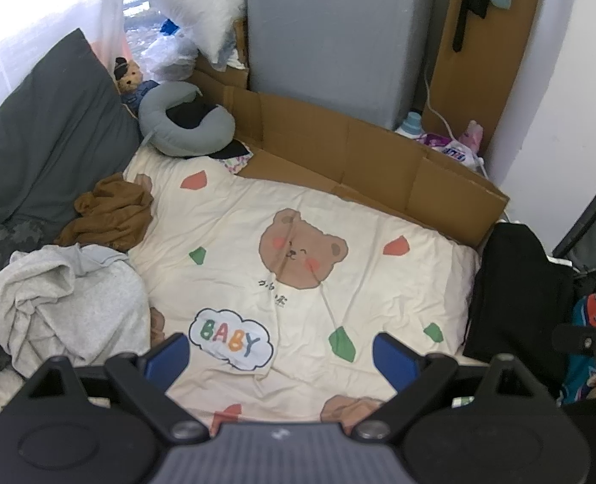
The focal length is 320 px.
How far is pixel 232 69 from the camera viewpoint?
80.6 centimetres

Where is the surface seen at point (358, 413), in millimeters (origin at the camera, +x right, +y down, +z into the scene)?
(114, 310, 504)

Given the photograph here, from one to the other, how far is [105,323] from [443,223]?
828mm

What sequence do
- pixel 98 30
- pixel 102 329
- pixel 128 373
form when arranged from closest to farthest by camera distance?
1. pixel 128 373
2. pixel 102 329
3. pixel 98 30

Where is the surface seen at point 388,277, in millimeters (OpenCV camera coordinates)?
(209, 81, 700)

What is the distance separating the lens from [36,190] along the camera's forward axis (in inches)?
22.74

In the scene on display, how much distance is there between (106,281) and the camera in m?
0.573

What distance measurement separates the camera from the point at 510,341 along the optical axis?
50.6cm

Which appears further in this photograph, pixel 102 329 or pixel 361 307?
pixel 361 307

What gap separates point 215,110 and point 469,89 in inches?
30.53

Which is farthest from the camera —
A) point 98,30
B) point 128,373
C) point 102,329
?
point 98,30

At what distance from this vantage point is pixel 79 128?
2.082ft

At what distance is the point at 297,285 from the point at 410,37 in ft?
2.136

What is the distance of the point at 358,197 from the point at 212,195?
0.406 meters

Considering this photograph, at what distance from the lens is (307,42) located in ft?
2.316

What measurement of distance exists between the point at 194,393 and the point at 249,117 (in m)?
0.792

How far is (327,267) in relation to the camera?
712mm

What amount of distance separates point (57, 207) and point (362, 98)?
2.818ft

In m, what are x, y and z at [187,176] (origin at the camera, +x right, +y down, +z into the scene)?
(-0.300, -0.181, 0.809)

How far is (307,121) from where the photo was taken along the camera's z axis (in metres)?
0.835

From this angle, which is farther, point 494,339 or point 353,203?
point 353,203

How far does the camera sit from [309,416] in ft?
1.633

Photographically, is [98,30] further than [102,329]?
Yes
